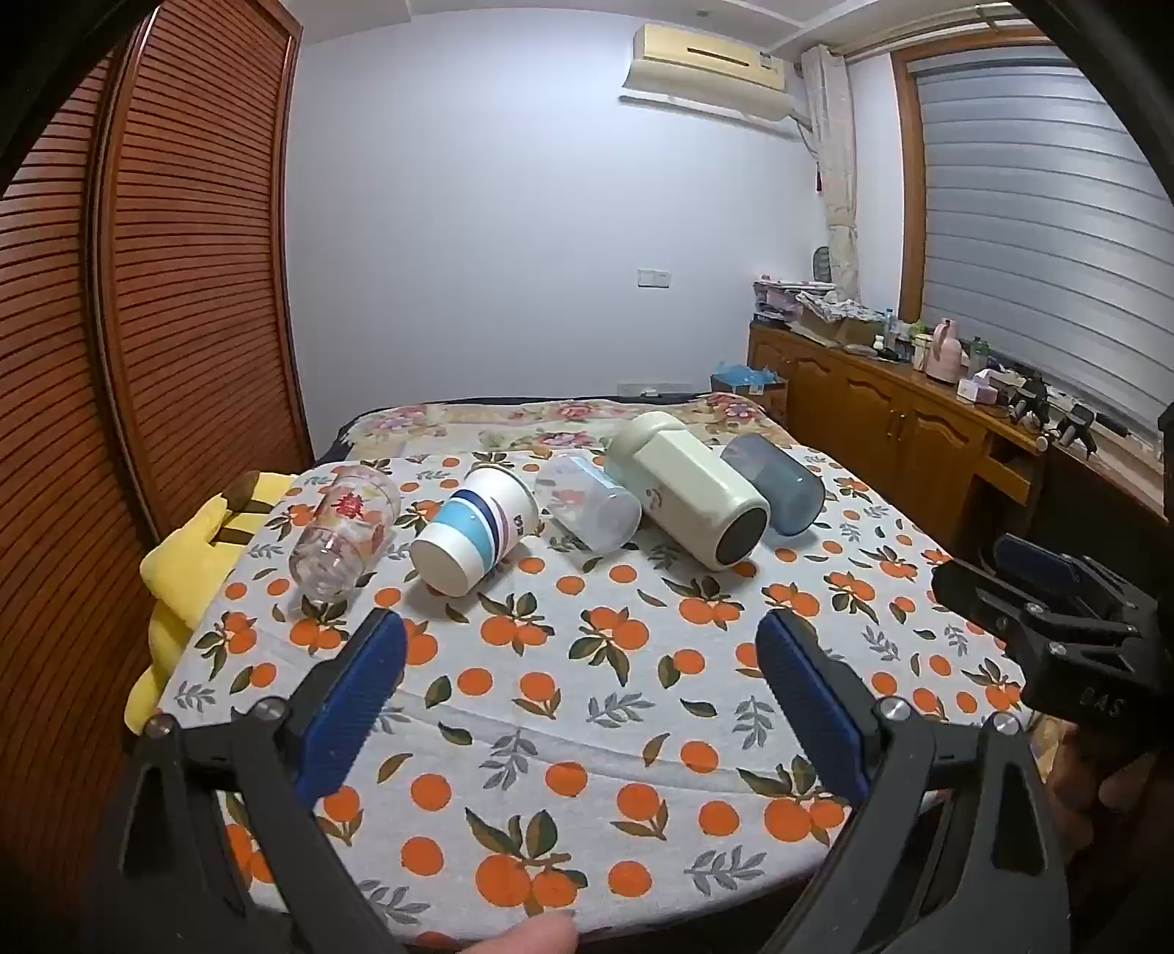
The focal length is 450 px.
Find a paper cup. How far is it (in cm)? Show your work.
Location: (491, 511)
Edge pixels: (420, 576), (523, 483)
Size in pixels = sqrt((523 - 420)**2 + (576 - 483)**2) = 139 px
True size ~ 10.2 cm
Depth = focal length * true size / size in pixels = 450 * 10.2 / 139 = 33.0 cm
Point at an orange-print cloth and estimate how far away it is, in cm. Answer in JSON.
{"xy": [585, 740], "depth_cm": 21.1}
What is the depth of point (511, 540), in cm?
32.6
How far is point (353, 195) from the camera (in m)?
1.647
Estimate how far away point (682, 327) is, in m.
2.273
